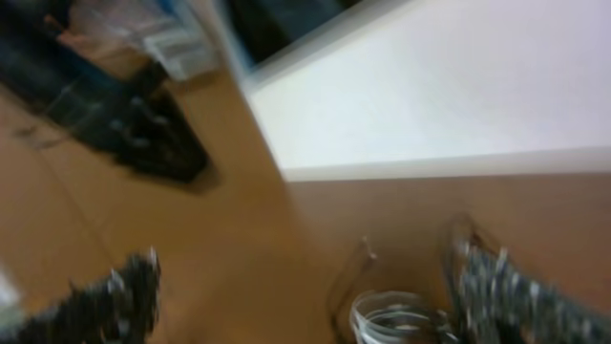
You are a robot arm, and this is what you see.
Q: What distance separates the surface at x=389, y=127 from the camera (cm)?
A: 74.7 centimetres.
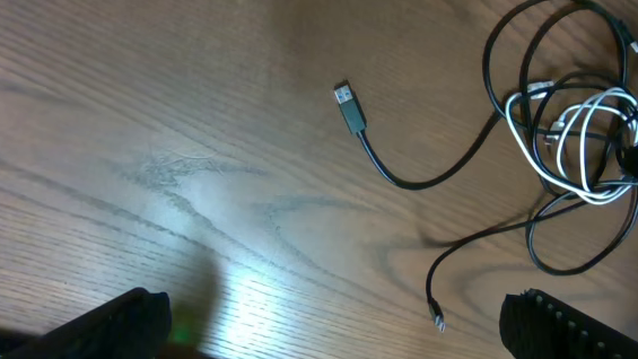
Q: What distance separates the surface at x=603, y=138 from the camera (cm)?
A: 34.9 centimetres.
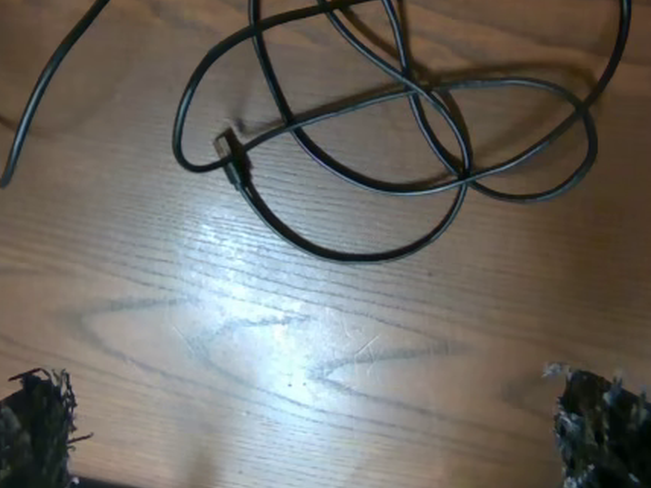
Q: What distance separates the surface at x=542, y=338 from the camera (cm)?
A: 34.9 centimetres.
